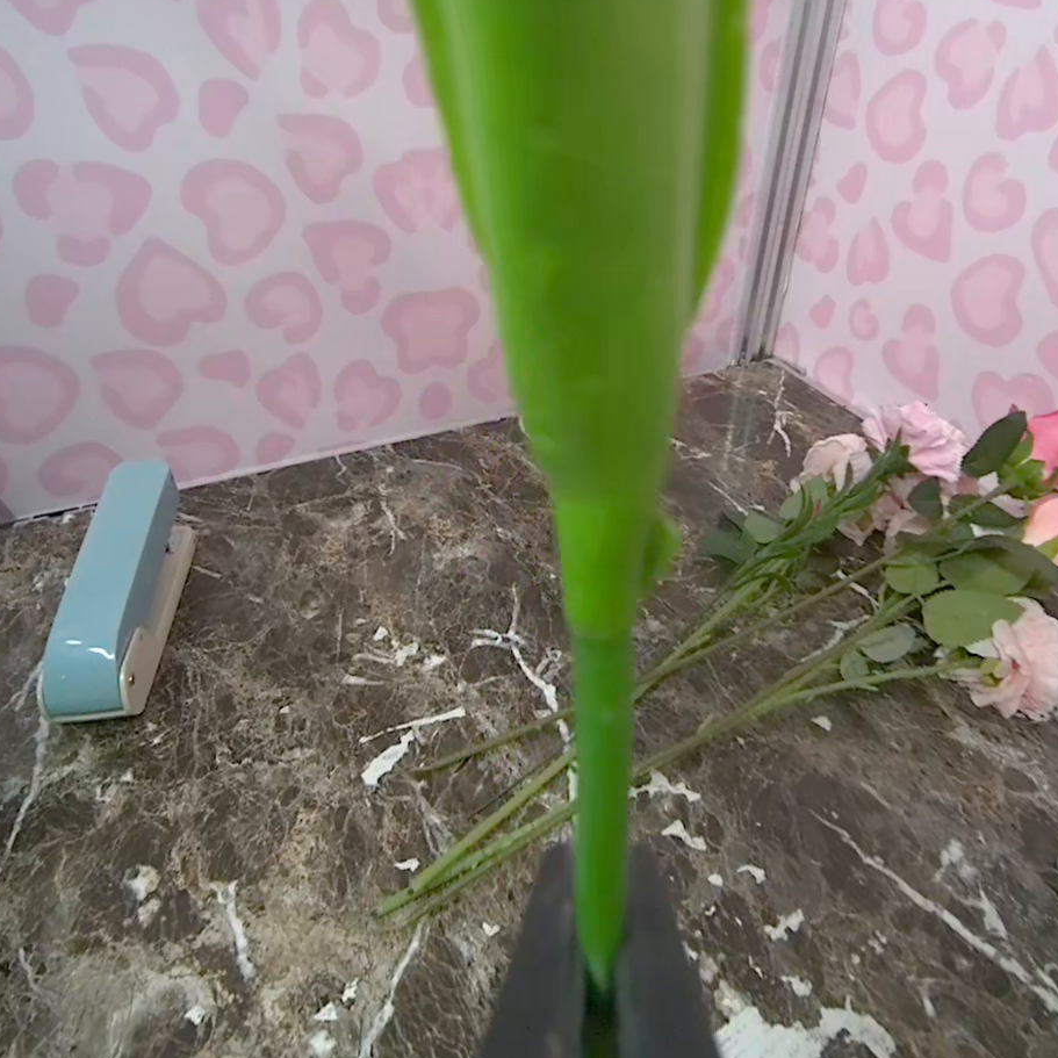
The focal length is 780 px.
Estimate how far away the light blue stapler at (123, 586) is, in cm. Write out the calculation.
Real size ≈ 14.7 cm
Opposite edges: (81, 720), (163, 461)
Size in pixels = √((163 - 81)² + (720 - 461)²) = 272 px
Depth = focal length × real size / size in pixels = 780 × 14.7 / 272 = 42.2 cm
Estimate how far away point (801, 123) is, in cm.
77.1
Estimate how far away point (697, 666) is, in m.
0.47
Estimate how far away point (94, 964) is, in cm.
31.1
